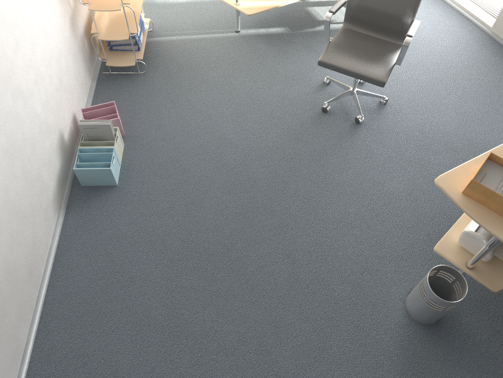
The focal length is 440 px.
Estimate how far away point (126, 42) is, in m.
3.657
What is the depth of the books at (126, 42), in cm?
364.7
